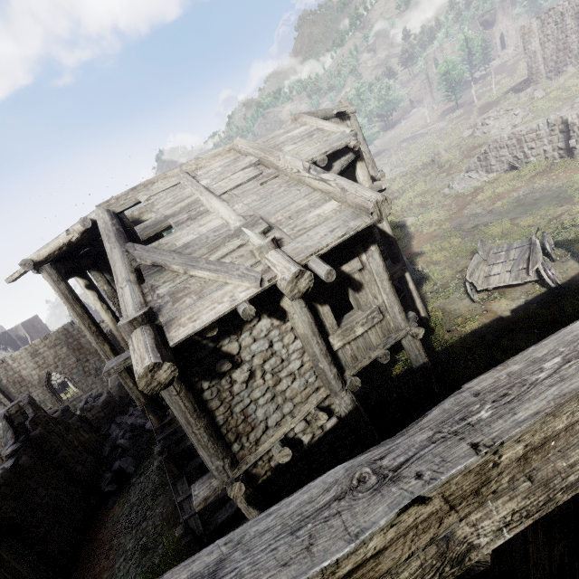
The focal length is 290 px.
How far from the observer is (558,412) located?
61.6 inches

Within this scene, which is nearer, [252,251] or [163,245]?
[252,251]

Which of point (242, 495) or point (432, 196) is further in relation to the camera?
point (432, 196)

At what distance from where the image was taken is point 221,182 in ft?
25.6

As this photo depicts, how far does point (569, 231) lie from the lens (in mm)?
10984

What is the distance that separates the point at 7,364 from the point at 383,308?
1237 inches

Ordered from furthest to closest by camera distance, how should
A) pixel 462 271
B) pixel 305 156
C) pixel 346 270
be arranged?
1. pixel 462 271
2. pixel 305 156
3. pixel 346 270

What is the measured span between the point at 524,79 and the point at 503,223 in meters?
41.3

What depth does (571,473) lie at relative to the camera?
5.42 feet

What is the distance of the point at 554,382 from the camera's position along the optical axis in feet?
5.45

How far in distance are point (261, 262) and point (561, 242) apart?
1170cm

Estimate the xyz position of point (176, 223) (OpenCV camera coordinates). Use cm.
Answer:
(-271, -158, 696)

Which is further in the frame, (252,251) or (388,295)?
(388,295)

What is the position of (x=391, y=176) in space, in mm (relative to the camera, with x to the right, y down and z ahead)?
(12590, -13933, 35812)

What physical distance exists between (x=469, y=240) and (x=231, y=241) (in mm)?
14146

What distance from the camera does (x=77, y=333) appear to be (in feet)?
83.6

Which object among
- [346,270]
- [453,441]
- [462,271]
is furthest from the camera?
[462,271]

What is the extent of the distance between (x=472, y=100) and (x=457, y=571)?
7163 cm

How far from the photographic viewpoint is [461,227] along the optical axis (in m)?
16.9

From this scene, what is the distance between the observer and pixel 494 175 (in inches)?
811

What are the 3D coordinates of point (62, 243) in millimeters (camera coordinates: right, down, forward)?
(-6397, -1290, 8172)

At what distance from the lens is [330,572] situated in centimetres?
137

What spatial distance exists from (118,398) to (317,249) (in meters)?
21.6
